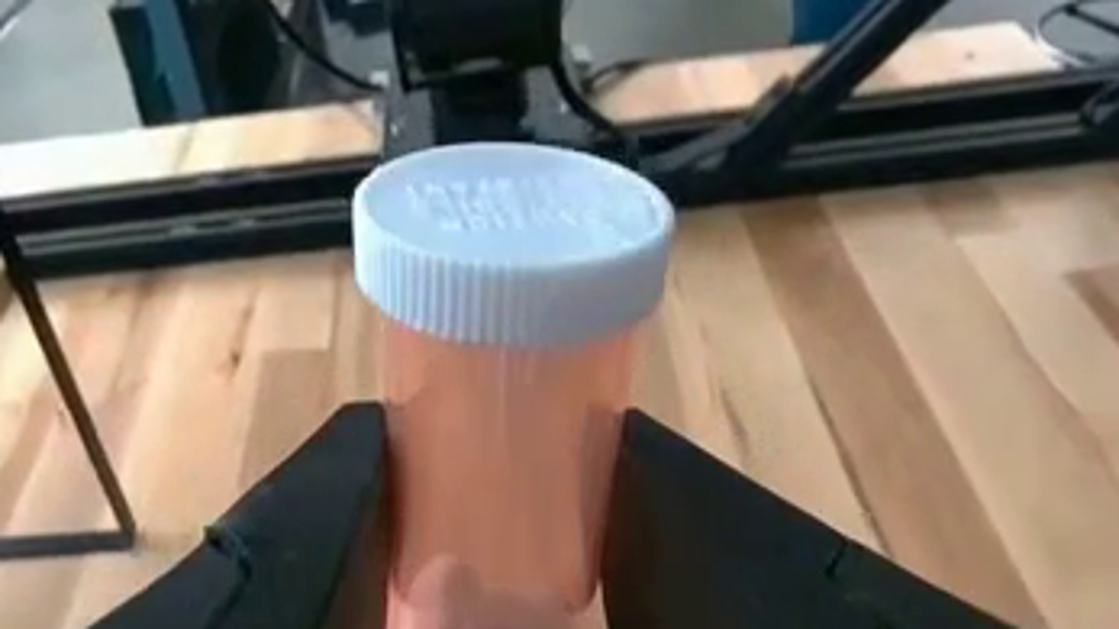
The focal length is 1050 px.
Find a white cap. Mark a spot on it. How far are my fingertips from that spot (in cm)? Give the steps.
Where the fingertips would meet: at (509, 459), depth ~ 11.0 cm
White cap: at (511, 230), depth ~ 9.1 cm
Forward = object depth - fingertip depth = 9.1 - 11.0 = -1.9 cm
Right of the fingertips ~ -0.2 cm
Down from the fingertips ~ -2.3 cm
Straight-line distance = sqrt(forward**2 + right**2 + down**2) = sqrt((-1.9)**2 + (-0.2)**2 + (-2.3)**2) = 3.0 cm
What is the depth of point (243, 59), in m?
1.995
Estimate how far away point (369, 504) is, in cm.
8.3
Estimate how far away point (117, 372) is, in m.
0.540
